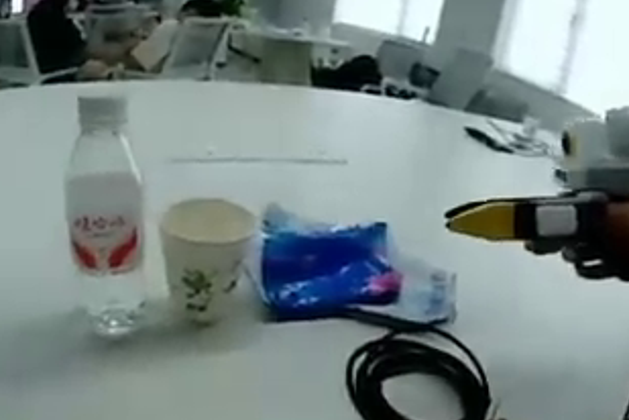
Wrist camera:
For grasp planning: is the width of the paper cup less than 3.1 cm? Write 1 for yes and 0 for no.
0
Relative to the blue tissue pack, tell me if the red label is right or left in the image.
Left
To get the paper cup over to the red label, would it have to go right or left in the image?
Left
Which is it for the blue tissue pack to reach the red label: farther from the camera, or closer to it?
Closer
